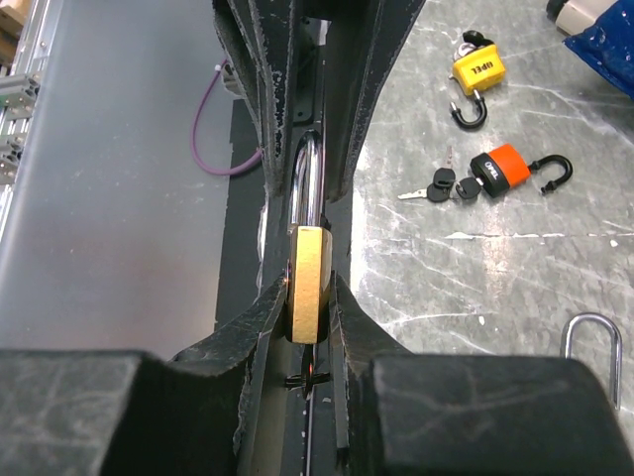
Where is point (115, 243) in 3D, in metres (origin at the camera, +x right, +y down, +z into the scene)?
(-0.281, 0.010, 0.520)

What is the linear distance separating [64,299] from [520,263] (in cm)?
56.2

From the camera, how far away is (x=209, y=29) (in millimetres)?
577

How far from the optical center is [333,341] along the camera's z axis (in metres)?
0.084

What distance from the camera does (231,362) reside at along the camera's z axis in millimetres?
69

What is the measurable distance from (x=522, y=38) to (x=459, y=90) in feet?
0.309

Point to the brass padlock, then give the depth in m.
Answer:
[309,273], 0.108 m

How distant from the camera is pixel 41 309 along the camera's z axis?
1.726 feet

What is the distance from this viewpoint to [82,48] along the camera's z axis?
2.127ft

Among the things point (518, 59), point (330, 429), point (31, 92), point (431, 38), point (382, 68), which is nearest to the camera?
point (382, 68)

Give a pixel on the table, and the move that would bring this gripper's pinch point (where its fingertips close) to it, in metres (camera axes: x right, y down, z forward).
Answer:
(475,268), offset (0.158, 0.014, 0.243)

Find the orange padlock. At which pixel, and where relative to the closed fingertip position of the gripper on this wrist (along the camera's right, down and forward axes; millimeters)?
(495, 168), offset (177, -86, 240)

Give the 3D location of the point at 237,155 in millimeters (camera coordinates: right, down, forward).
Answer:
(-112, -104, 501)

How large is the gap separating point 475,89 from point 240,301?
1.162ft

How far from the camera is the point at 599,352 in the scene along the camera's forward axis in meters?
0.345

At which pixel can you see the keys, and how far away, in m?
(441, 185), 0.415 m

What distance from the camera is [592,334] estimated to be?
0.350m

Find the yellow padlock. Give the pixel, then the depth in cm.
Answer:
(479, 70), 41.9 cm

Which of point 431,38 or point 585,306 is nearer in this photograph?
point 585,306

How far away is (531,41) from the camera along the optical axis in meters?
0.440

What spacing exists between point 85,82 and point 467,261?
638mm
